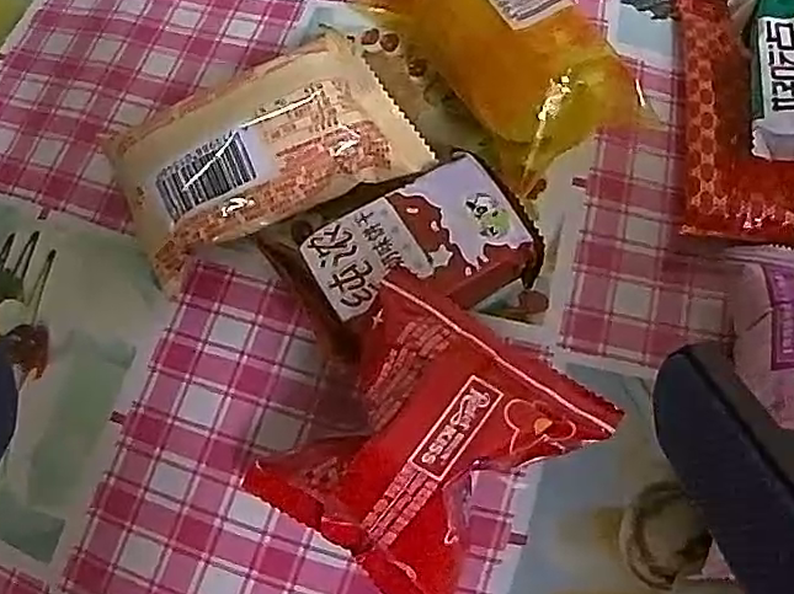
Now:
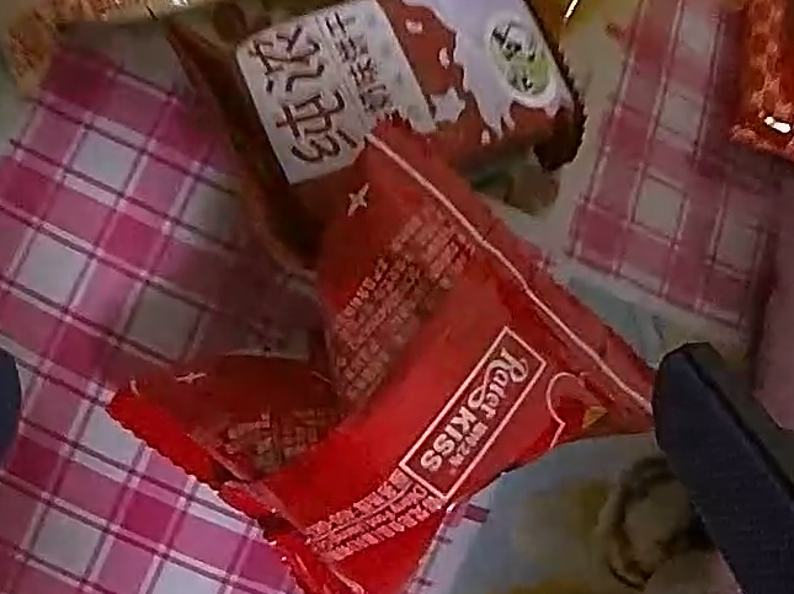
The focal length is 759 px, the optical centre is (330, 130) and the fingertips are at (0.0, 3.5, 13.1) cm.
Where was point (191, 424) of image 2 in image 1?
[289, 474]
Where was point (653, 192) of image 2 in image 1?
[625, 290]
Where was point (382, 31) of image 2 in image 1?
[391, 217]
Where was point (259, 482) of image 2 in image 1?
[331, 498]
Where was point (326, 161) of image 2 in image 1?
[364, 304]
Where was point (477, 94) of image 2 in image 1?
[459, 245]
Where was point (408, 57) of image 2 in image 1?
[410, 230]
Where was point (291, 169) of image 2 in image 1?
[342, 312]
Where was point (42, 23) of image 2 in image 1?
[176, 248]
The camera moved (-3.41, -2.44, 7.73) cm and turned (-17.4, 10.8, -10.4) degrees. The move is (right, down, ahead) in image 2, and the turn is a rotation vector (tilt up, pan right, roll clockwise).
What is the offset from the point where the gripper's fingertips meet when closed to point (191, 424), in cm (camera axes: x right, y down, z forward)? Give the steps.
Match in image 1: (289, 474)
Lens distortion: too large to triangulate
Estimated depth ≈ 12.3 cm
Right of the camera ≈ -2.4 cm
Down from the camera ≈ 5.1 cm
Offset = (right, down, depth) - fingertips = (-2.4, 5.1, 12.3) - (0.0, 3.5, 13.1) = (-2.4, 1.6, -0.8) cm
Between the fingers? maybe
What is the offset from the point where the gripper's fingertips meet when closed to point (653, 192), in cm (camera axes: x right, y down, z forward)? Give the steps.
Match in image 1: (625, 290)
Lens distortion: large, but it has little effect on this depth
With the camera's turn undone = (625, 290) rotated by (17.4, -10.8, 10.4) degrees = (454, 90)
Parallax in x = 454 - 653 = -199 px
Pixels from centre = 454 - 330 = 124 px
Depth = (focal length · move right - pixels from centre · move ahead) / parallax = (759 · (-3.41) - 124 · 7.73) / (-199) = (-2588.19 - 958.52) / (-199) = -3546.71 / (-199) = 17.8 cm
Right of the camera ≈ 8.1 cm
Down from the camera ≈ 1.6 cm
Offset = (right, down, depth) - fingertips = (8.1, 1.6, 17.8) - (0.0, 3.5, 13.1) = (8.1, -1.9, 4.7) cm
Between the fingers? no
